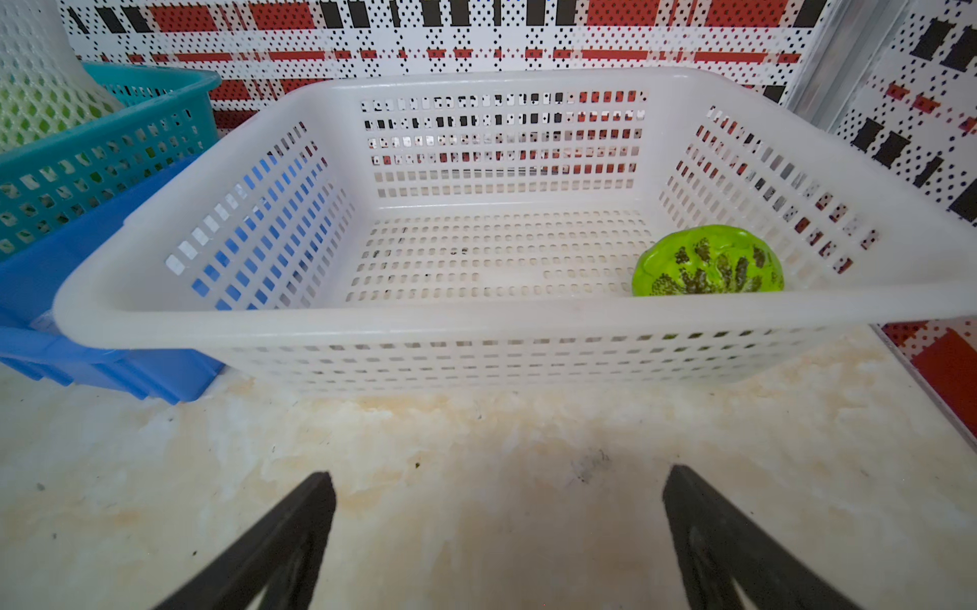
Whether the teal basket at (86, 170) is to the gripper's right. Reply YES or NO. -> NO
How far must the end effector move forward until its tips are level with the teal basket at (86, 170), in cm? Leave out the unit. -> 18.2
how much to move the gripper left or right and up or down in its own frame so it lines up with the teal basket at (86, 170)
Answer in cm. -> 28.1 to the left, 5.7 up
